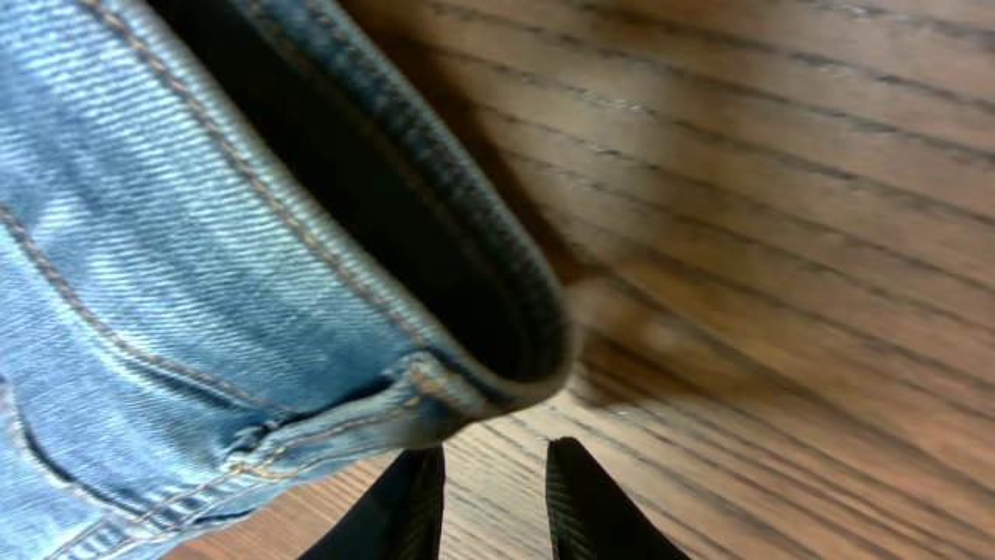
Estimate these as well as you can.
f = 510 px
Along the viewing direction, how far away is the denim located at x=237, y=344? 9.6 cm
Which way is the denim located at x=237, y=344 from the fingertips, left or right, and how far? Left 4.9 cm
